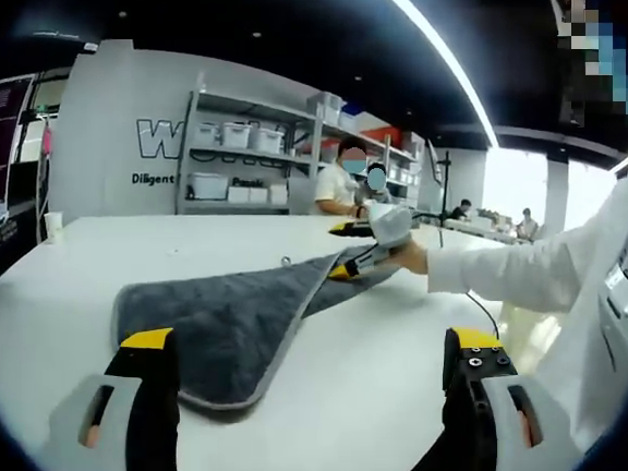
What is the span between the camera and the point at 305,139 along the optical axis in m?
3.352

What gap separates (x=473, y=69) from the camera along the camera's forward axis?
80.00 inches

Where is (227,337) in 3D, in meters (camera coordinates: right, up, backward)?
(-0.098, -0.117, -0.232)

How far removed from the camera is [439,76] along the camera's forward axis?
2.478 m

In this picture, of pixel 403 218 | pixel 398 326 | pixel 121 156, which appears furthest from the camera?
pixel 121 156

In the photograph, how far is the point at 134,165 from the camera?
6.398 feet

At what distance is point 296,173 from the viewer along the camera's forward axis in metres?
3.353

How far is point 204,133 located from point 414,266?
234.4 cm

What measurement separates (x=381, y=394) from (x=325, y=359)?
0.250 feet

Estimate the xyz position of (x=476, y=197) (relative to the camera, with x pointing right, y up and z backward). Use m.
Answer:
(4.200, 0.935, -4.798)

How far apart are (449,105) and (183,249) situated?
466.3cm

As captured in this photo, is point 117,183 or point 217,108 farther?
point 217,108

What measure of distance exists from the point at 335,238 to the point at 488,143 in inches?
239.69

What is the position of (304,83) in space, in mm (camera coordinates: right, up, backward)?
(-135, 2438, -3127)

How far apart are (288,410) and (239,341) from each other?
101 millimetres

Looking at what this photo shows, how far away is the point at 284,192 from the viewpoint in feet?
9.519

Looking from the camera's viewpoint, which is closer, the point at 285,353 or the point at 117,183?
the point at 285,353

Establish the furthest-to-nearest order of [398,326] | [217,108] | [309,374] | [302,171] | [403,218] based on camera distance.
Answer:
1. [302,171]
2. [217,108]
3. [403,218]
4. [398,326]
5. [309,374]

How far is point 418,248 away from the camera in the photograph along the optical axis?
0.414 metres

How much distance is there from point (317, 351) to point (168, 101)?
118.24 inches

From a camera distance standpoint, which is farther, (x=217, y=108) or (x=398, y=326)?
(x=217, y=108)

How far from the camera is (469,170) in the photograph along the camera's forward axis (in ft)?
16.185

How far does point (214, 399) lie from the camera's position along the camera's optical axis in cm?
14.5
